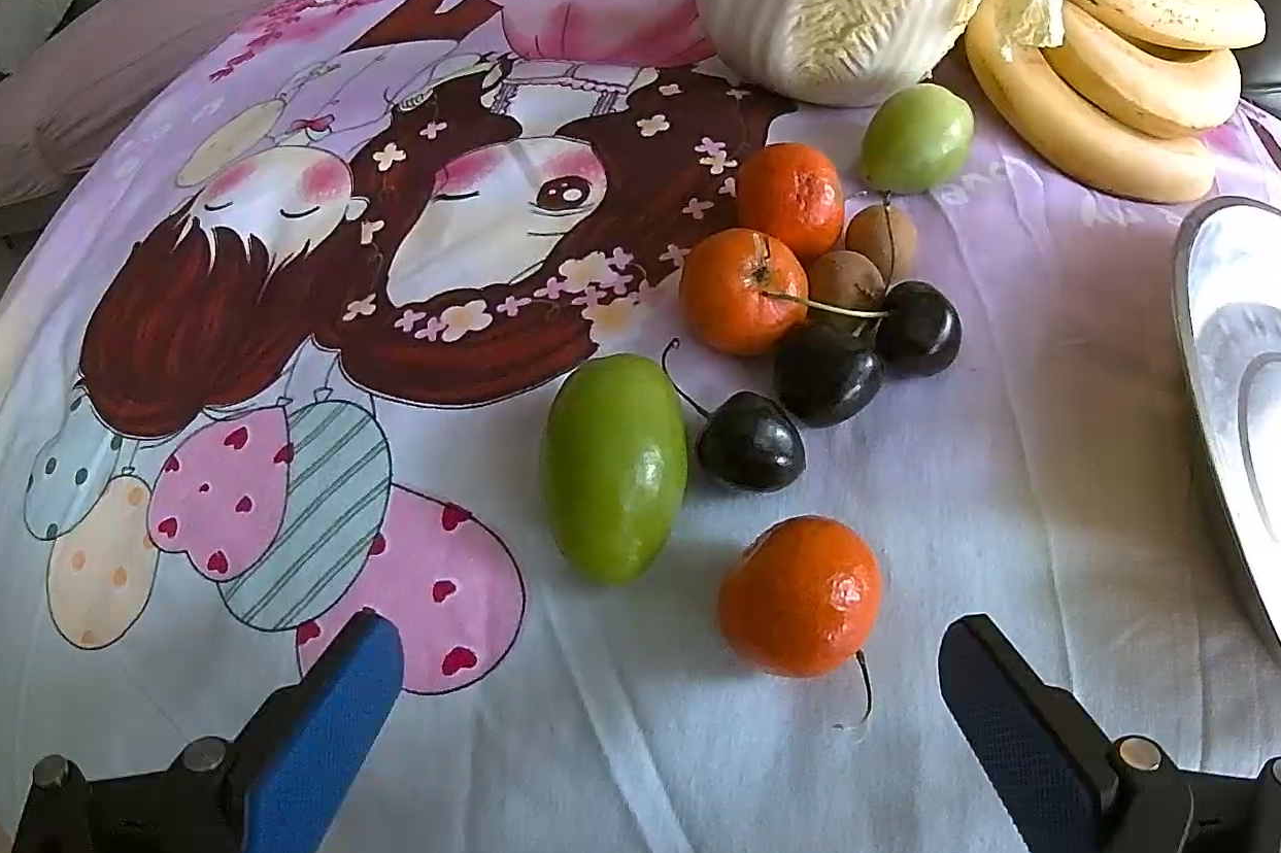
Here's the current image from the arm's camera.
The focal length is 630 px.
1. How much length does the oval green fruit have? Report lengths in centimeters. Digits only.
5.5
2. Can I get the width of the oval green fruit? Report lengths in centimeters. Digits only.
3.5
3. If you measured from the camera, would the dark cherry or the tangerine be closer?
tangerine
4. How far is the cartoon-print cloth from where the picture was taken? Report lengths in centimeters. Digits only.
12.8
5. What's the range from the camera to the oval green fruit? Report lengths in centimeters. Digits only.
14.0
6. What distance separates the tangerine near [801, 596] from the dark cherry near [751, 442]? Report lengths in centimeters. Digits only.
4.3
